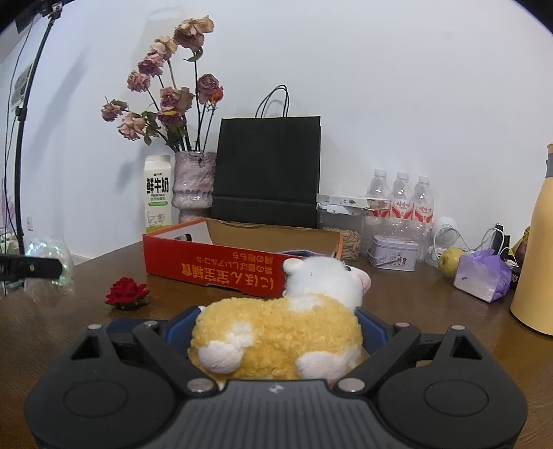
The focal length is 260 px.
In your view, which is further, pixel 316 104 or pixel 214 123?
pixel 214 123

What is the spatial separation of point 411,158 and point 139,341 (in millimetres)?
716

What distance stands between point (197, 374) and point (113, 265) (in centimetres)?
50.3

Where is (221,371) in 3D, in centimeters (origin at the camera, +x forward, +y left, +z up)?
(9.8, 2.4, -5.1)

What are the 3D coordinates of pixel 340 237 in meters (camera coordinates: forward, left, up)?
(0.485, -0.122, 0.023)

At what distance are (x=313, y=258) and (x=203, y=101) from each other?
51.2cm

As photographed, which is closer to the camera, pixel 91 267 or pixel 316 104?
pixel 91 267

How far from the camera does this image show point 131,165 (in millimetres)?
768

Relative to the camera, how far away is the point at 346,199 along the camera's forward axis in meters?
0.543

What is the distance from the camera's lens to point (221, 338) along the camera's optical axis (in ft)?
0.339

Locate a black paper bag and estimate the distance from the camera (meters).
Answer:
[266,173], 0.576 meters

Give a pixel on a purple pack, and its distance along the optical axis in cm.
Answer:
(482, 275), 37.3 cm

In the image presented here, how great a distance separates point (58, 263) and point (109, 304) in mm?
157

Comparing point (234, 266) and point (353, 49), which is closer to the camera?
point (234, 266)

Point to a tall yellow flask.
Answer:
(539, 263)

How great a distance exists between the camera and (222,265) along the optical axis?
37.4 centimetres

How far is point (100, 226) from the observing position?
2.810 feet

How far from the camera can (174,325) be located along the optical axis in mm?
101

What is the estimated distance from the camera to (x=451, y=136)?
0.548 metres

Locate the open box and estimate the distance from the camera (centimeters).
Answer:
(214, 269), 38.0 centimeters

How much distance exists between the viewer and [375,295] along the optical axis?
40.3cm

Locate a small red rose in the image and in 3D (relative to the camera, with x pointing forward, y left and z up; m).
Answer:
(126, 295), at (0.286, 0.193, -0.060)

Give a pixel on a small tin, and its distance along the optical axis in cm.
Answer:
(394, 252), 53.0 cm
